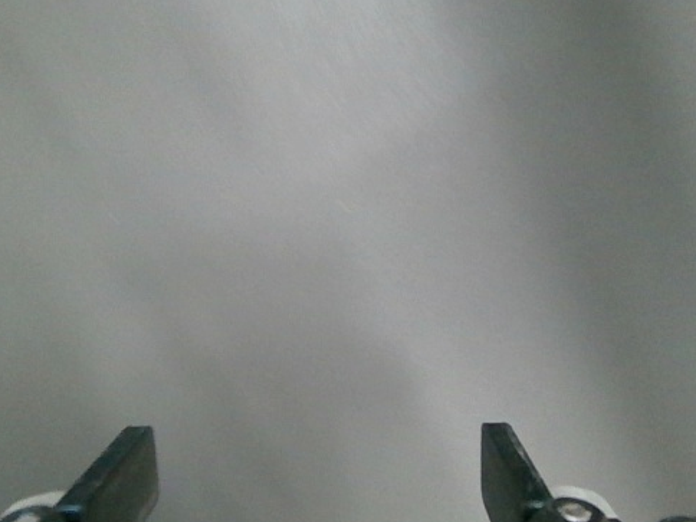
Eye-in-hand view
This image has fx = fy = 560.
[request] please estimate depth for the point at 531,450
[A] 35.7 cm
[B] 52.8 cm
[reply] [A] 35.7 cm
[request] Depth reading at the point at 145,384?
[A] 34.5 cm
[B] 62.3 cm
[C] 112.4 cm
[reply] [A] 34.5 cm
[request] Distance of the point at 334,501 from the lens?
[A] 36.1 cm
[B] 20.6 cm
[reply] [A] 36.1 cm
